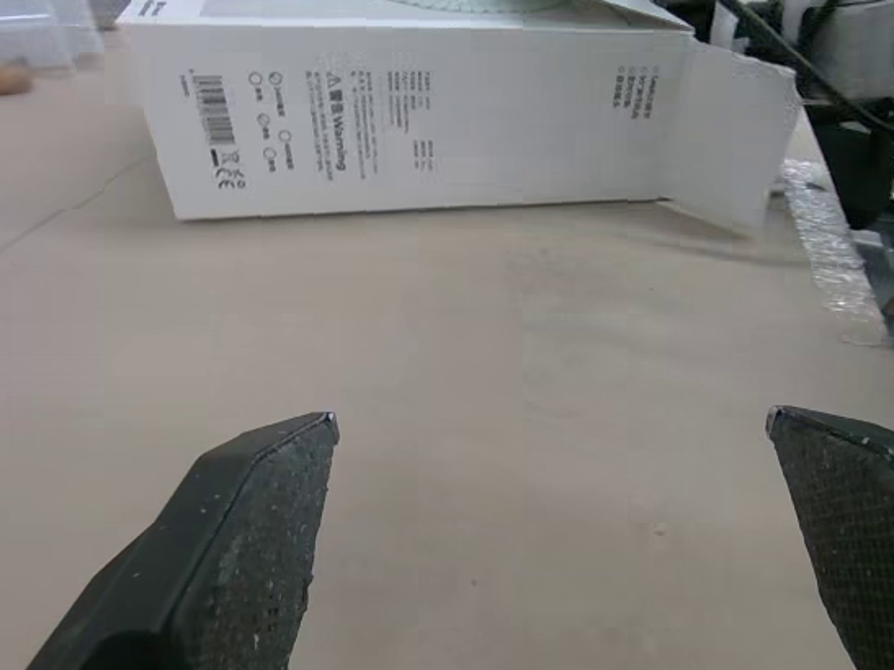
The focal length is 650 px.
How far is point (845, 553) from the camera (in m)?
0.080
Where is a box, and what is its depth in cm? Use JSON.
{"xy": [427, 115], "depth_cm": 29.6}
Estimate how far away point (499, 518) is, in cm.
19.6
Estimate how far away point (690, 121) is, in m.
0.331
